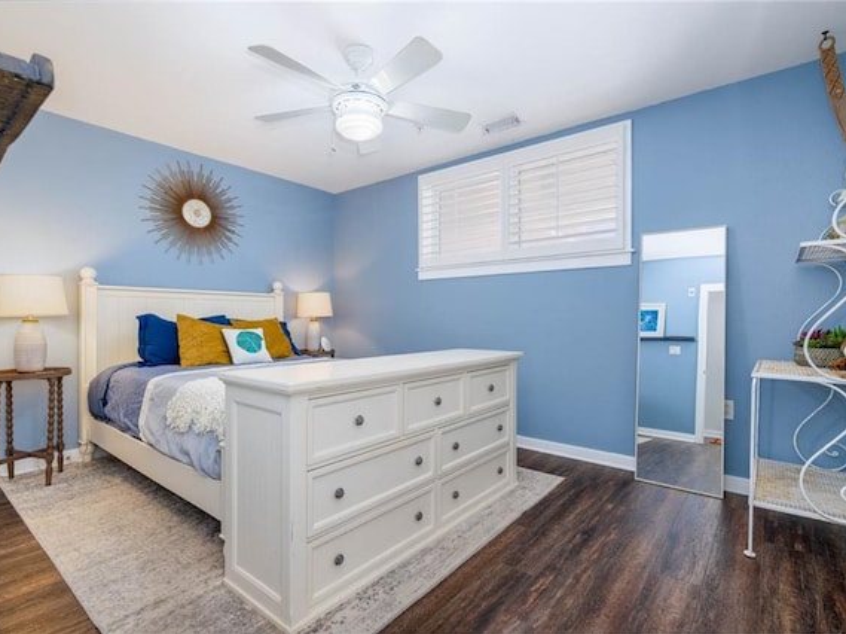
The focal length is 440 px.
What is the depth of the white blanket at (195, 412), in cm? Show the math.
Opposite edges: (220, 379), (220, 441)
True size ≈ 30.3 cm
Size in the image = 441 - 379 = 62 px
Distance = focal length * true size / size in the image = 440 * 30.3 / 62 = 215.0 cm
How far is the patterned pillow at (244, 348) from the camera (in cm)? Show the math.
Opposite edges: (222, 329), (272, 360)
True size ≈ 45.6 cm
Size in the image = sqrt((272 - 222)^2 + (360 - 329)^2) = 59 px
Distance = focal length * true size / size in the image = 440 * 45.6 / 59 = 340.1 cm
